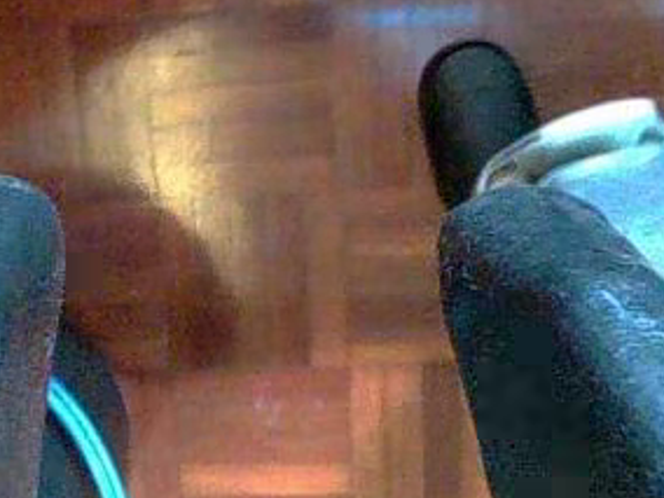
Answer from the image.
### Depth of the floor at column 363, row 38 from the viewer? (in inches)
Close to 25.2 in.

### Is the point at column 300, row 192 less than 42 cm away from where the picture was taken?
no

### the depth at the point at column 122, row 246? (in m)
Close to 0.678 m.

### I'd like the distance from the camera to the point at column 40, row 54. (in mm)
Around 641 mm.

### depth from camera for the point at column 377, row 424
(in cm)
Maybe 71.1 cm.

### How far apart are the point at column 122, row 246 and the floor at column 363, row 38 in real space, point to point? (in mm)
~226 mm

